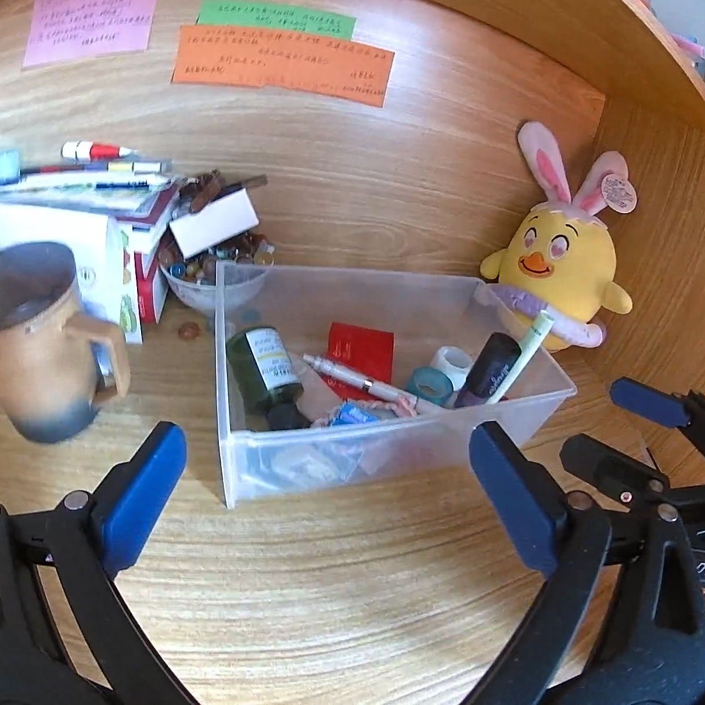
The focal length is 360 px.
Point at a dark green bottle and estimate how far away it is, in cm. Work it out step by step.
Location: (269, 384)
Opposite edges: (246, 330), (277, 406)
Span in pixels = sqrt((277 - 246)^2 + (406 - 330)^2) = 82 px
Actual span: about 5.5 cm
Depth = focal length * actual span / span in pixels = 360 * 5.5 / 82 = 24.1 cm
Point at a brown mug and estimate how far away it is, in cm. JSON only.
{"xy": [30, 331], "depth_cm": 13.9}
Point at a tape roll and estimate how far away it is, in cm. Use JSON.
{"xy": [452, 362], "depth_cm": 31.0}
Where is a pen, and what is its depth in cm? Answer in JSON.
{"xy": [323, 365], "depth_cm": 27.1}
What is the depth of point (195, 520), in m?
0.18
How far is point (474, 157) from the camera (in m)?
0.36
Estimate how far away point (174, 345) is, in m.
0.30
